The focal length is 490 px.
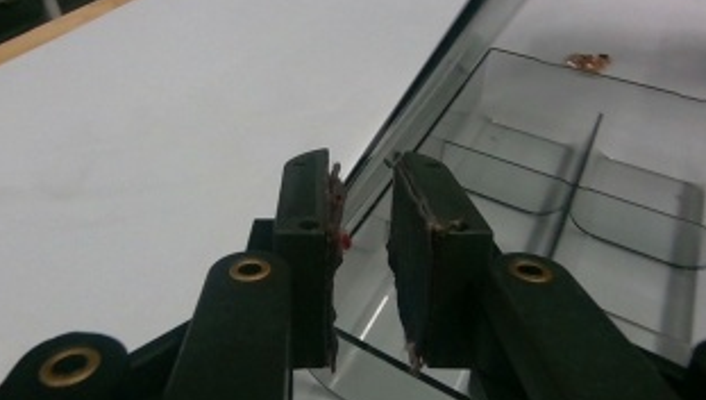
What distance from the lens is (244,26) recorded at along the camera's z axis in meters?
0.371

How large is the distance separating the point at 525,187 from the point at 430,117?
6.6 cm

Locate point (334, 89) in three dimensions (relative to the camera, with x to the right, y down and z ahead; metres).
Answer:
(-0.012, -0.070, 0.309)

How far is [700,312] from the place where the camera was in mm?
199

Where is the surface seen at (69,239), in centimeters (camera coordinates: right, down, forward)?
(-13.2, 1.9, 22.1)

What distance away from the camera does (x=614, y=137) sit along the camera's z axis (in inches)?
10.01

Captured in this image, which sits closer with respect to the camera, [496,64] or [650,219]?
[650,219]

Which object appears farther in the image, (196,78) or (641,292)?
(196,78)

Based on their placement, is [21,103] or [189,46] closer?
[21,103]

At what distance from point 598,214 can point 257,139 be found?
175mm

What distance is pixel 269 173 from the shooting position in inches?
9.99

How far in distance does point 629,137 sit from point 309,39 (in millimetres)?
216

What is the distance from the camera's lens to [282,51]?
1.130 feet

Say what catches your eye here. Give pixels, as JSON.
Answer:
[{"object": "small reddish scrap", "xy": [586, 62]}]

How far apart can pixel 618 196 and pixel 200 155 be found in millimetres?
211

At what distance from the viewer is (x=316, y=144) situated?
271mm

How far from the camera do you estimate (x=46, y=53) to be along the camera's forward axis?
1.123 ft

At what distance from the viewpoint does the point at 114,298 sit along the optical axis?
7.83 inches
